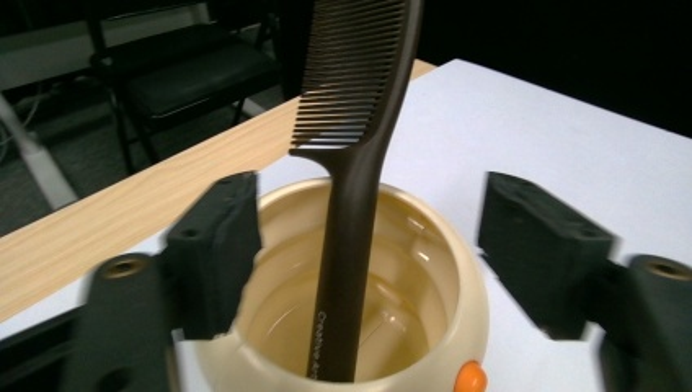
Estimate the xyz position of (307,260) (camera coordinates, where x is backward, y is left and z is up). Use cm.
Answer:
(-18.2, 2.0, -3.3)

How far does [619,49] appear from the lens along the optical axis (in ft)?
2.416

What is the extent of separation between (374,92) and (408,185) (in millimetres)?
185

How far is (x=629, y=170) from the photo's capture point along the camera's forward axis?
32.1cm

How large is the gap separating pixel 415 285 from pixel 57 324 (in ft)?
0.454

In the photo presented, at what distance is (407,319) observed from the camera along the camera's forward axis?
0.193 m

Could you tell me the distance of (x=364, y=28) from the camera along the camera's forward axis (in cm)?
12.1

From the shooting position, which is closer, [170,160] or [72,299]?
[72,299]

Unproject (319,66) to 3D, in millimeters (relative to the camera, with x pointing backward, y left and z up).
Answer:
(-135, 10, 49)

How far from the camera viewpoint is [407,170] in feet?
1.001

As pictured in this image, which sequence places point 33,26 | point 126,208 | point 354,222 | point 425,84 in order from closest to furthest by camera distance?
point 354,222 → point 126,208 → point 425,84 → point 33,26

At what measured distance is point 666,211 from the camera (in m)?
0.286

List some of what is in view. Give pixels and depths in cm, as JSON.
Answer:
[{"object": "cup", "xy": [462, 283], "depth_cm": 11.4}]

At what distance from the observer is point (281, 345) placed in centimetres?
18.7

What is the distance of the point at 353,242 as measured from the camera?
103mm

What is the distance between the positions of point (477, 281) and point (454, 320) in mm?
19

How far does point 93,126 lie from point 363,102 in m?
1.735

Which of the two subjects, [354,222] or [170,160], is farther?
[170,160]
